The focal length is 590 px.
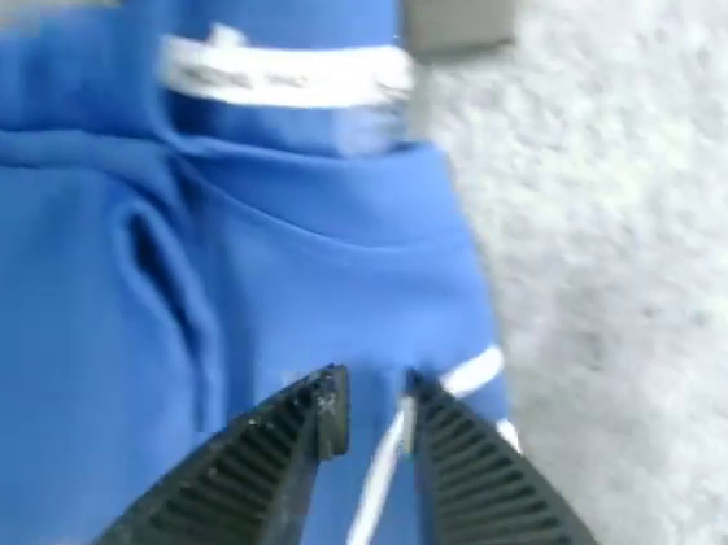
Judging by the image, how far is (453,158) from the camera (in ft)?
0.519

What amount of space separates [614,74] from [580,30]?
16mm

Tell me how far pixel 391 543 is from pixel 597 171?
0.115 m

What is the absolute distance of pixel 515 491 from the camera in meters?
0.089

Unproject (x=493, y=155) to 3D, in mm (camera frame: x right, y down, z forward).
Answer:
(35, -32, 160)

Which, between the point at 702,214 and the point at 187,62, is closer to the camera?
the point at 187,62

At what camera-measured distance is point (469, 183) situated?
0.160m

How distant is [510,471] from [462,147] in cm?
9.2

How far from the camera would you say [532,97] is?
0.530 ft

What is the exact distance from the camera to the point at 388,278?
144 millimetres

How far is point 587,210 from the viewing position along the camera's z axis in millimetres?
166

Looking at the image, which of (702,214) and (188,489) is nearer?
(188,489)

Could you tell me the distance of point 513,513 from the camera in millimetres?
85

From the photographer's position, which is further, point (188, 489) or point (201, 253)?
point (201, 253)

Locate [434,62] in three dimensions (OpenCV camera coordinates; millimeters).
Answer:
(18, -55, 155)

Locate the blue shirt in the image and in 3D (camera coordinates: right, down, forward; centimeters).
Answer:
(153,274), at (-5.0, 0.0, 14.1)

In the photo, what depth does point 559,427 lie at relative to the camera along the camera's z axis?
0.167 m

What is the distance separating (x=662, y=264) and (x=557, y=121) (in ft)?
0.171
